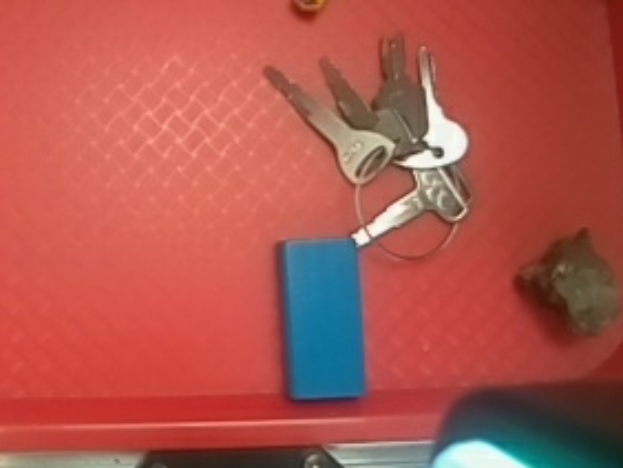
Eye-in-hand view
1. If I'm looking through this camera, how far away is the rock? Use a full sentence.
From the lens, the rock is about 288 mm away.
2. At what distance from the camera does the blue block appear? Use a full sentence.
From the viewpoint of this photo, the blue block is 282 mm away.
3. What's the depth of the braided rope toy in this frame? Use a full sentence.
I can't find the braided rope toy in this picture.
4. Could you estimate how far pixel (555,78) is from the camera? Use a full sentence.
The camera sees pixel (555,78) at a depth of 324 mm.
